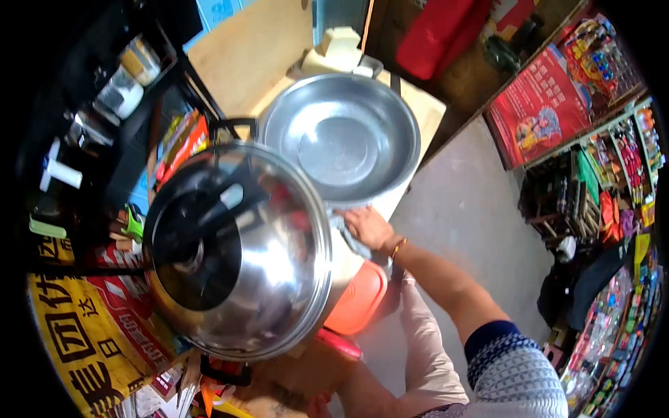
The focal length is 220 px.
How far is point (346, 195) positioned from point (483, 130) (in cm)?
179.2

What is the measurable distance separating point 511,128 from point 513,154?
0.714 ft

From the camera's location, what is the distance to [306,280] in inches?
11.91

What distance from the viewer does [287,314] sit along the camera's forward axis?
281 millimetres

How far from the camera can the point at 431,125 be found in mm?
602

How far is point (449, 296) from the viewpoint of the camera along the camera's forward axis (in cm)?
30.9

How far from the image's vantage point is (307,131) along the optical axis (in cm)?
54.6

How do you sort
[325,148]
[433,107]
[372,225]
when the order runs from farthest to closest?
[433,107] → [325,148] → [372,225]

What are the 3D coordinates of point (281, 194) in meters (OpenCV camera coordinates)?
(-0.098, -0.036, 0.315)

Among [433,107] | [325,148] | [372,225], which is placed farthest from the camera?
[433,107]

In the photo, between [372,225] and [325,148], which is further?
[325,148]

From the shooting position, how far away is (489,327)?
0.20 meters

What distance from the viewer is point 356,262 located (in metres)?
0.50

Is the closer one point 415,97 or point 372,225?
point 372,225

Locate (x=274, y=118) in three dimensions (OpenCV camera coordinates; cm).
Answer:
(-17.2, -24.0, 45.6)

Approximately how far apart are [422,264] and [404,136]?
0.30 metres

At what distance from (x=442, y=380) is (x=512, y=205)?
1.62 metres

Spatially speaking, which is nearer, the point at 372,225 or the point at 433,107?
the point at 372,225

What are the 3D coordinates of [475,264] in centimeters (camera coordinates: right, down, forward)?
(85.5, 30.8, 121.4)

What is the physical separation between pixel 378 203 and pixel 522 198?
179.6 cm

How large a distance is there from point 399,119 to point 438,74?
0.992ft

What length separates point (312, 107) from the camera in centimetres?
56.0

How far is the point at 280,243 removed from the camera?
274mm
